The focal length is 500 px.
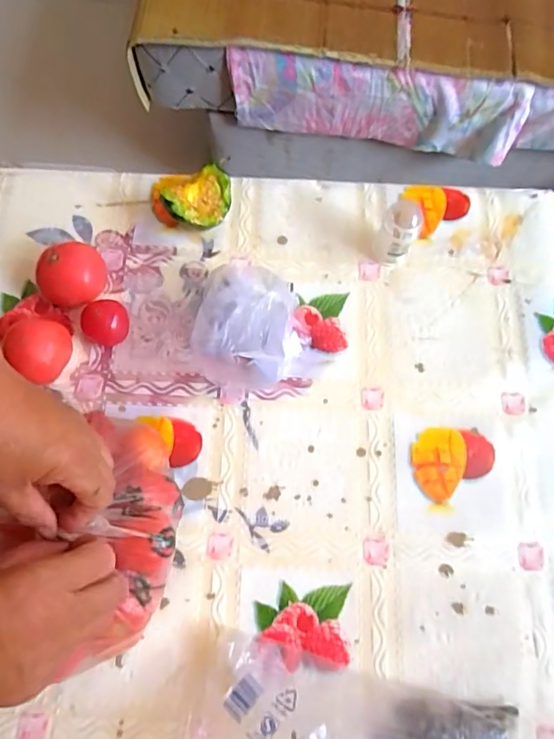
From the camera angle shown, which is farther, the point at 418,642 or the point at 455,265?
the point at 455,265

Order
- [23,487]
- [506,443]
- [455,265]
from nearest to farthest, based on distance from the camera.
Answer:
[23,487]
[506,443]
[455,265]

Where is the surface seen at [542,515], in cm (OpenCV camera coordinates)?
(26.2, 14.4, 49.0)

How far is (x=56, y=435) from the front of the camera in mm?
315

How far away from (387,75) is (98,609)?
0.797 metres

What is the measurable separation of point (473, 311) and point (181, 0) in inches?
27.37

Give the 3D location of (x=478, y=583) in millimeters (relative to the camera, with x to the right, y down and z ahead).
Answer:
(190, 202, 471)

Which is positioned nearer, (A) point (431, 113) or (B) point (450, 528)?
(B) point (450, 528)

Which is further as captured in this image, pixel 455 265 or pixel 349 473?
pixel 455 265

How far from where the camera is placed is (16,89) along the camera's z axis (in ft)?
5.406

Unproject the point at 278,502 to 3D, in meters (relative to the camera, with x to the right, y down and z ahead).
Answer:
(0.001, 0.130, 0.491)

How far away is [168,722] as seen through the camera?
0.436m

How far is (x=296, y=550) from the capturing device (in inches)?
18.81

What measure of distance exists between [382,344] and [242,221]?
22.2cm

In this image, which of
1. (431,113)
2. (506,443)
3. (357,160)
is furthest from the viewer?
(357,160)

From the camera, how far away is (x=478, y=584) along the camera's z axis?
47.0 centimetres

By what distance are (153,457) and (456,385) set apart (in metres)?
0.319

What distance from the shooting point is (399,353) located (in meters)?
0.541

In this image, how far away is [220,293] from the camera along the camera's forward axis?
0.520 metres

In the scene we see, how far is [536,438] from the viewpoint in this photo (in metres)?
0.510

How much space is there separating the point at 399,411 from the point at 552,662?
0.853 ft

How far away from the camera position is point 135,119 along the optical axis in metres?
1.684

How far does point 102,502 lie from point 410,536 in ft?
0.958
